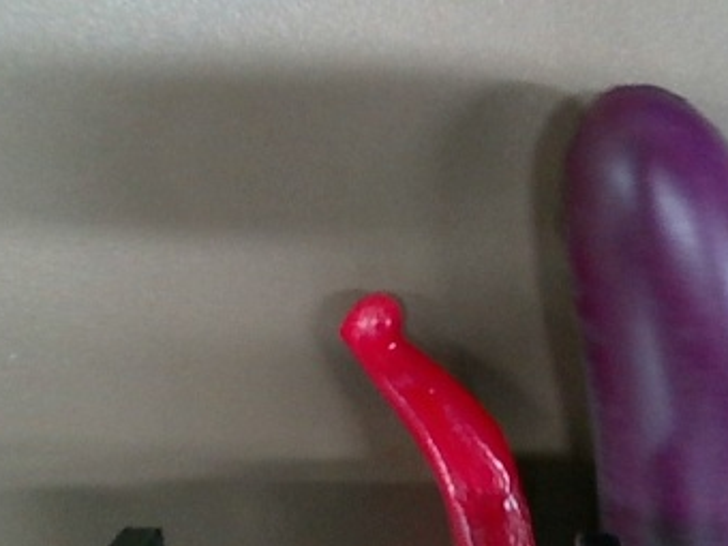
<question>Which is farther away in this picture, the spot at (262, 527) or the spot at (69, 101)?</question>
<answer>The spot at (262, 527).</answer>
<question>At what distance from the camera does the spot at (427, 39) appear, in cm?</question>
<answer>15 cm.</answer>
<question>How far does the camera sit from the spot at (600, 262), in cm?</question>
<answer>14 cm.</answer>
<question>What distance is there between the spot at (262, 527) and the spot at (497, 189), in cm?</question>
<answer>9 cm.</answer>
